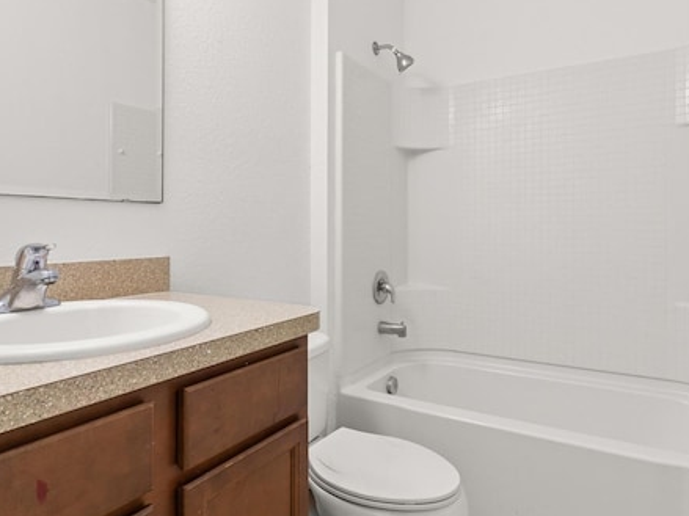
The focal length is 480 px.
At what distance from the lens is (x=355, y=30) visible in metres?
2.01

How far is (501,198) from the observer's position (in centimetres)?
230

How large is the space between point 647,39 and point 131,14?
6.60 feet

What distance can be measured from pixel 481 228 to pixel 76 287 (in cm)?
185

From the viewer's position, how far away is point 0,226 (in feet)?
3.01

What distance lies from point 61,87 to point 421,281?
1889mm

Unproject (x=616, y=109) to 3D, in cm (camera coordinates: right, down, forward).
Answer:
(117, -65, 205)

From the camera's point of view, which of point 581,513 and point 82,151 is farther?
point 581,513

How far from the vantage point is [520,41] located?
2.24 meters

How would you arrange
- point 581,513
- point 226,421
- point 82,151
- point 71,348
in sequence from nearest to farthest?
point 71,348 < point 226,421 < point 82,151 < point 581,513

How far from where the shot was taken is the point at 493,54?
7.57 feet

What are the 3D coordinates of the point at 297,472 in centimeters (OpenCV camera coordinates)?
(-9, 41, 93)

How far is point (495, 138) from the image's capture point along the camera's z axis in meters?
2.31

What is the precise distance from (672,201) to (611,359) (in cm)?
71

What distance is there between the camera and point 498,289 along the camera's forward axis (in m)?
2.32

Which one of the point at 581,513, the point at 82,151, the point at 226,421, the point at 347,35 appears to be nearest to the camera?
the point at 226,421

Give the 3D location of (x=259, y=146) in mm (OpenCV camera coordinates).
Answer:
(-285, -375, 1567)

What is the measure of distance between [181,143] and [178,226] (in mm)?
232

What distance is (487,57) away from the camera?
7.61 feet

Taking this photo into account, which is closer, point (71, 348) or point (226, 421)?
point (71, 348)

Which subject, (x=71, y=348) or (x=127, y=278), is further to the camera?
(x=127, y=278)

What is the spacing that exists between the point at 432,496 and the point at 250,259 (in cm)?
86

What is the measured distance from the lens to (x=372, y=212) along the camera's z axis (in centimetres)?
215
